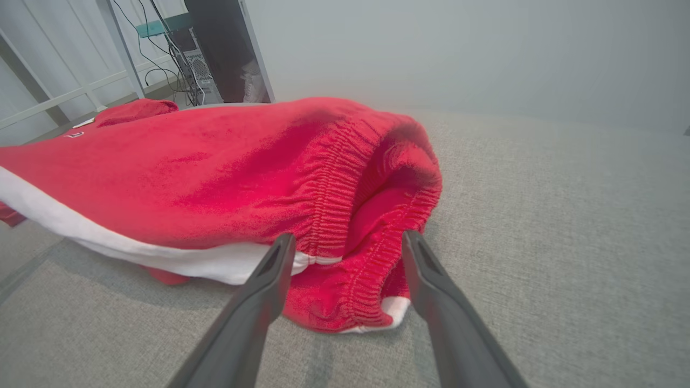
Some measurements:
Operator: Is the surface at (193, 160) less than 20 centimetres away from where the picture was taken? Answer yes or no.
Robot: yes
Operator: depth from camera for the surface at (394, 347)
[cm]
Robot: 12.2
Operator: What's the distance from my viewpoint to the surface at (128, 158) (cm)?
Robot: 15.6
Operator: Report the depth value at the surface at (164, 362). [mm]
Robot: 135
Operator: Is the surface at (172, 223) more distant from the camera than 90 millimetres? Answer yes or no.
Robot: yes
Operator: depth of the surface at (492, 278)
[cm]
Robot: 13.9
